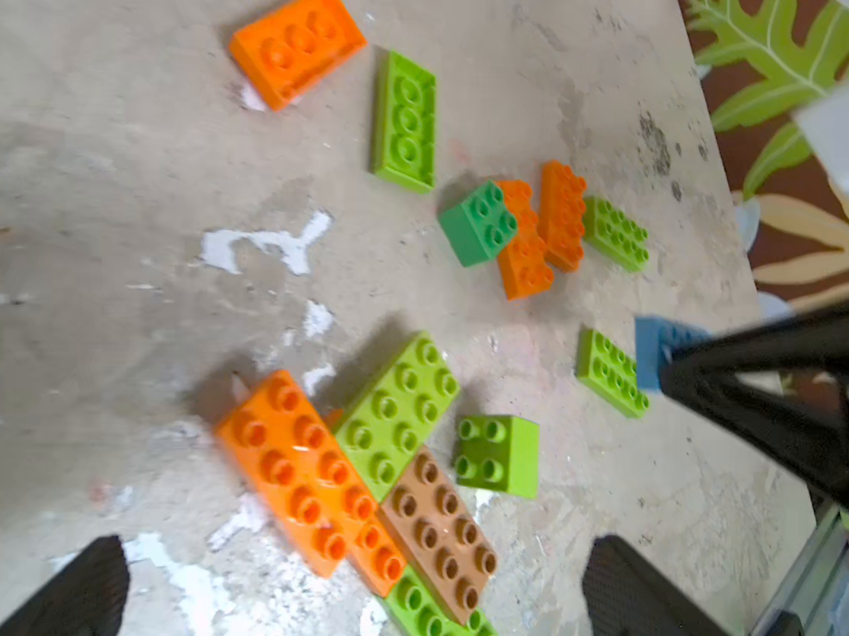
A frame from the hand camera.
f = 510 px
If the robot picked up the orange brick at 290,49, it would carry it to the lime brick at 499,440 by moving it to the right in the frame.
Along the image's vertical axis, the lime brick at 499,440 is displaced from the orange brick at 290,49 in this direction: down.
